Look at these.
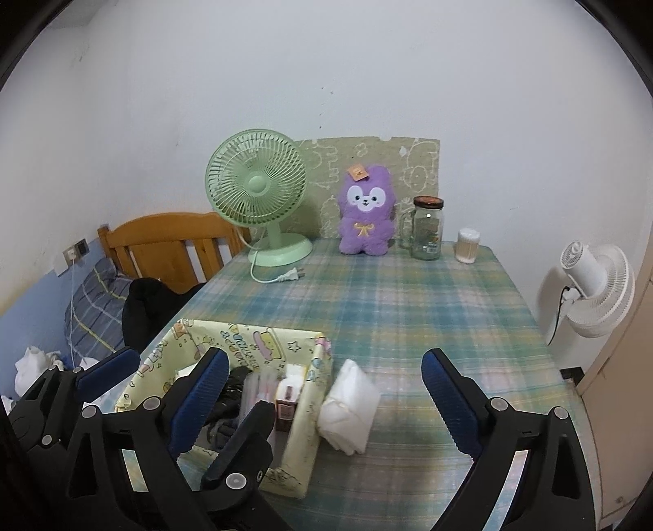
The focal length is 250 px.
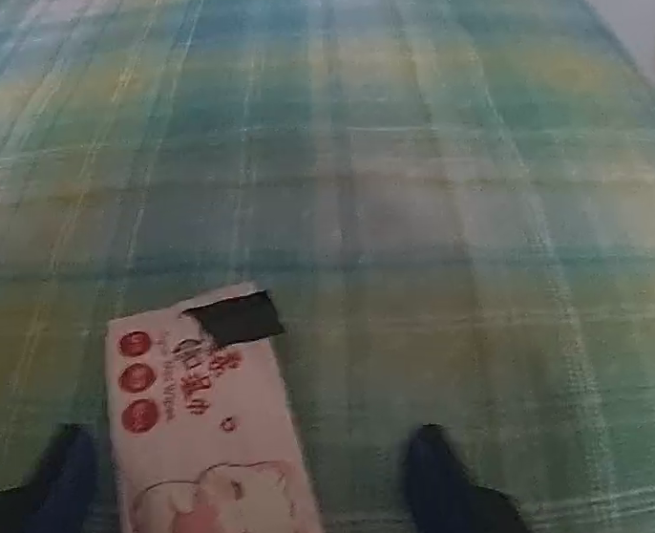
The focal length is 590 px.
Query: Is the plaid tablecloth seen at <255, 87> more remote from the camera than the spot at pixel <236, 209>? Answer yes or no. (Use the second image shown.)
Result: yes
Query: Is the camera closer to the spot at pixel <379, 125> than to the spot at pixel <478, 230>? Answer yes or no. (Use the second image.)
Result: no
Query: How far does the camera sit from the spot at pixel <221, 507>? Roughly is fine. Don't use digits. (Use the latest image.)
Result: eleven centimetres
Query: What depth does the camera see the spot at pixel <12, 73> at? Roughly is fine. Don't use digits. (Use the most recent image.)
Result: twenty-four centimetres
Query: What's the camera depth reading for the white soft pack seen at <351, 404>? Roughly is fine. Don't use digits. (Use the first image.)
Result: twenty-two centimetres
